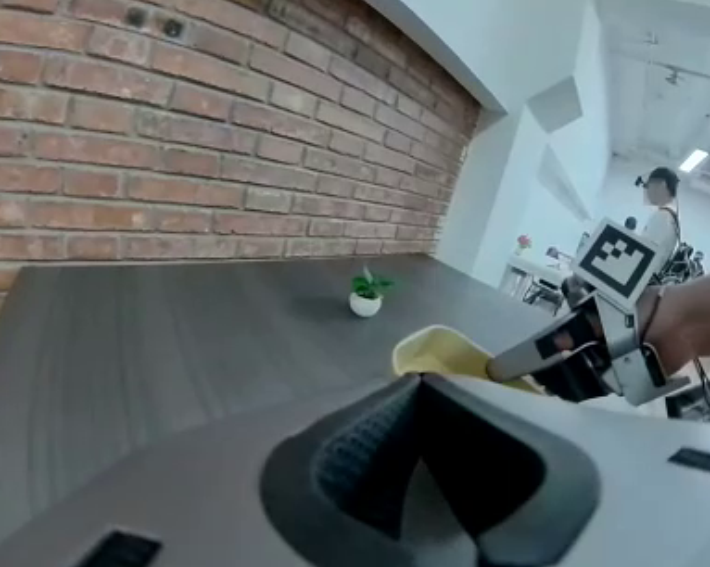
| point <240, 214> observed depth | 0.616 metres |
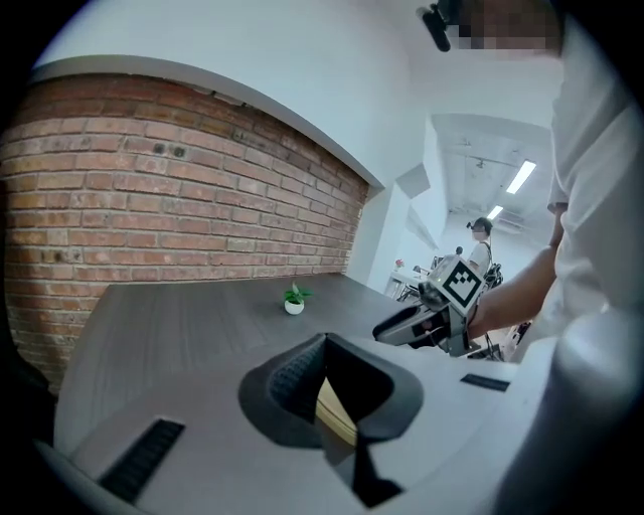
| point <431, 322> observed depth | 0.192 metres |
